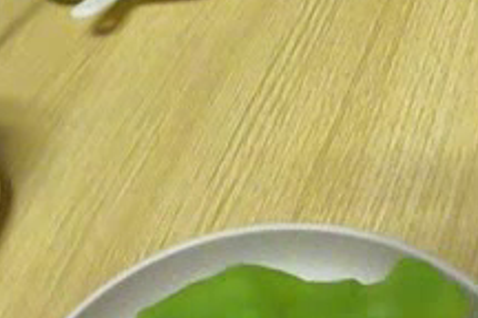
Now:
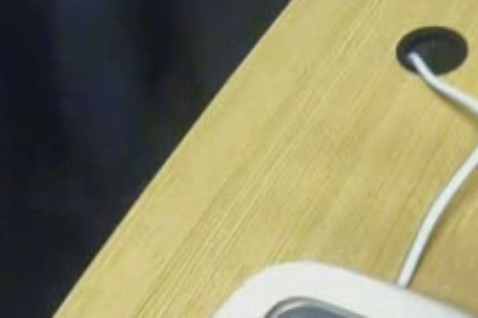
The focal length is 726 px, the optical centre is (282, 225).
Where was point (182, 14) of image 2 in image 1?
out of view
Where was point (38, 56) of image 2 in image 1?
out of view
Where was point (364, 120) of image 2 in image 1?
out of view
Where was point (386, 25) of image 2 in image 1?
out of view
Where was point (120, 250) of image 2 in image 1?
out of view
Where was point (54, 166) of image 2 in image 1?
out of view
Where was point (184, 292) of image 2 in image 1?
out of view
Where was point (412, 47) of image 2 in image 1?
out of view
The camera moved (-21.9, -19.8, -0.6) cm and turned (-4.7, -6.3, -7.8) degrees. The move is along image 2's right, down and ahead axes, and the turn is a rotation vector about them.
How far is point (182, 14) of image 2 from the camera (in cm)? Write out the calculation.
In image 1: out of view, so can't triangulate
Depth ≈ 90.6 cm
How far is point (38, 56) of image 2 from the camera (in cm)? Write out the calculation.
In image 1: out of view, so can't triangulate
Depth ≈ 83.5 cm
